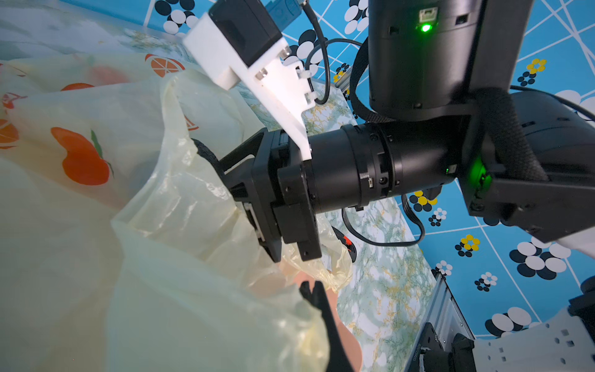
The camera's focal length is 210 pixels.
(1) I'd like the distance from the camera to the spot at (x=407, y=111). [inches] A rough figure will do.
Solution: 5 in.
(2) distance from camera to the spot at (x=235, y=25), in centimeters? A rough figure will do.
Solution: 10 cm.
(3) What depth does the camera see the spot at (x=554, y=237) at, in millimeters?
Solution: 120 mm.
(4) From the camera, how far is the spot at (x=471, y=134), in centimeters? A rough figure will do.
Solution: 12 cm.
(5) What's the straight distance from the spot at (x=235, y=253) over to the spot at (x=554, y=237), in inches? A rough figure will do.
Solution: 7 in.
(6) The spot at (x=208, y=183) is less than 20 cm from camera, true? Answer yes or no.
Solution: Yes.
